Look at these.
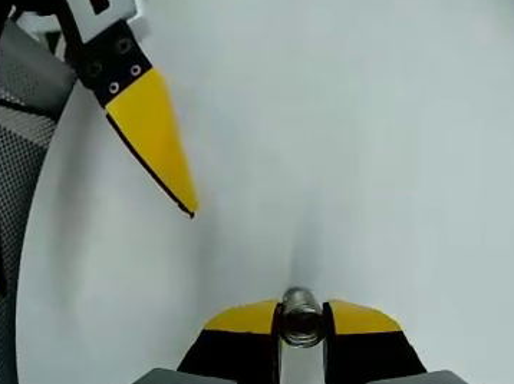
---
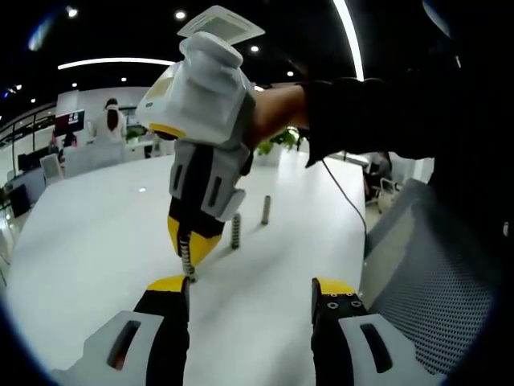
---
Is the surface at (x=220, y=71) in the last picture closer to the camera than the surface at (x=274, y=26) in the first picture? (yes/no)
Yes
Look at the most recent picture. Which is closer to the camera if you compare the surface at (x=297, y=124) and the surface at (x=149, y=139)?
surface at (x=297, y=124)
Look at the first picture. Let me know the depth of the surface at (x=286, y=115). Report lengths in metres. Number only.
0.185
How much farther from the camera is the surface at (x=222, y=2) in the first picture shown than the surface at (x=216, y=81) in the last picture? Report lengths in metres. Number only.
0.135
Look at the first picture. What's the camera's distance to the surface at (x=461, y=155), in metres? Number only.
0.174
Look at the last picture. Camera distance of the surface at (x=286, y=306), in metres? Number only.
0.165
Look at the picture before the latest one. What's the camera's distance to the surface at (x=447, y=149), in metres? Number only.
0.175
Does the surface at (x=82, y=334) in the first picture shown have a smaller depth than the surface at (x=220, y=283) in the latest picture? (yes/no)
Yes
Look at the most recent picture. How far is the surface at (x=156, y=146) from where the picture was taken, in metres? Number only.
2.346
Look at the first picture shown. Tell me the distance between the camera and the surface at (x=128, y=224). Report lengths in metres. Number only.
0.172
